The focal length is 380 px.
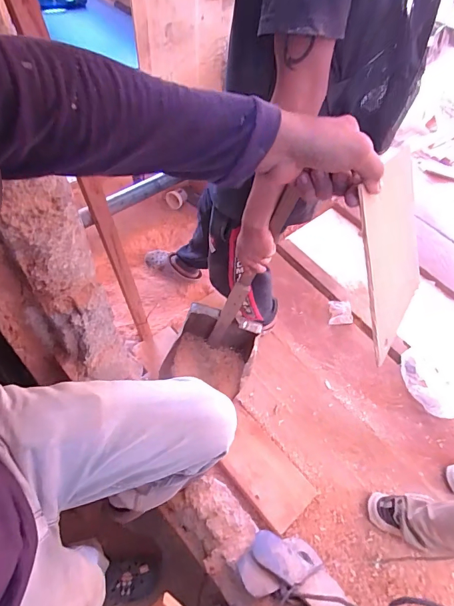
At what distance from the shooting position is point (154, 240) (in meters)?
1.869

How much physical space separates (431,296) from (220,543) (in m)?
1.450

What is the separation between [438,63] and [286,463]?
2460mm

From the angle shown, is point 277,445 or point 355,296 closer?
point 277,445

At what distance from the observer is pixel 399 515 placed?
1.168 m

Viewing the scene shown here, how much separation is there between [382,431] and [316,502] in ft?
1.277

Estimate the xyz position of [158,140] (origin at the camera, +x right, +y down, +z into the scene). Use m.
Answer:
(-0.054, -0.128, 0.298)

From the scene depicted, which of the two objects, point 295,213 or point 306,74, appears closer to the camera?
point 306,74

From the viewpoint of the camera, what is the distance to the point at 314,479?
4.323 ft

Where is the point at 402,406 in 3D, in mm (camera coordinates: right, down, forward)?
(713, 421, 1534)

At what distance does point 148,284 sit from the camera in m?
1.748

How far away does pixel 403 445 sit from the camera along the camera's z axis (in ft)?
4.708

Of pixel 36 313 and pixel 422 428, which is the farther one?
pixel 422 428

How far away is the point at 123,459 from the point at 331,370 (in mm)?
1214

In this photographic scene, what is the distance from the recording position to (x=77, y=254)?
0.665 metres

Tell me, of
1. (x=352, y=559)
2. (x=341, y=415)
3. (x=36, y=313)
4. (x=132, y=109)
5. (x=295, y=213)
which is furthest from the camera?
(x=341, y=415)

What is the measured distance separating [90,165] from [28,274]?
42.1cm

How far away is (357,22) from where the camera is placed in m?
0.566

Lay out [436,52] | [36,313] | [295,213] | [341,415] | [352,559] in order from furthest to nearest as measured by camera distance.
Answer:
1. [436,52]
2. [341,415]
3. [352,559]
4. [295,213]
5. [36,313]

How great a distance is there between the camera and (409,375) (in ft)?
5.205

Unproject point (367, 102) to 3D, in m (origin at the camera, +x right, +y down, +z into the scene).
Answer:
(0.252, -0.358, 0.676)

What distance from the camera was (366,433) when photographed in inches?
56.90

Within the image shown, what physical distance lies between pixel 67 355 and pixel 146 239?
1.067 m
